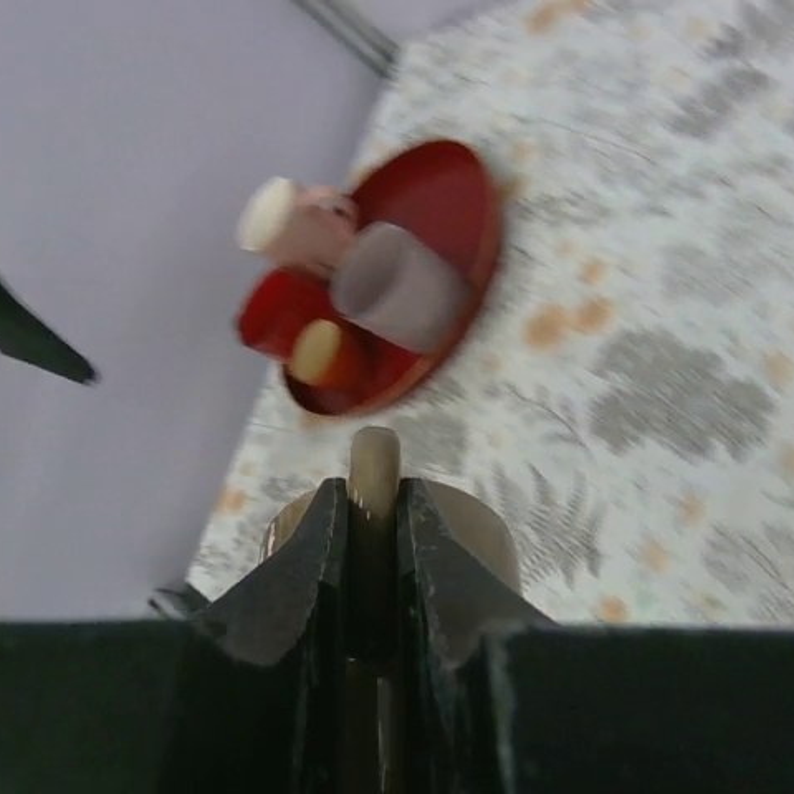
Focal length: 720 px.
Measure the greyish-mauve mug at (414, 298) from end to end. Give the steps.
True size ≈ 11.6 cm
Edges: (345, 255), (456, 324)
Size in the image = sqrt((456 - 345)^2 + (324 - 255)^2) = 131 px
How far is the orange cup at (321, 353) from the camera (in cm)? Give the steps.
True size ≈ 7.5 cm
Edges: (294, 343), (367, 370)
Size in the image = sqrt((367 - 294)^2 + (370 - 343)^2) = 78 px
Distance from the camera = focal length * true size / size in the image = 720 * 7.5 / 78 = 69.2 cm
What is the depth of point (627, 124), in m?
0.568
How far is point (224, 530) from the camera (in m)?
0.794
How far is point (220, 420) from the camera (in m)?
0.879
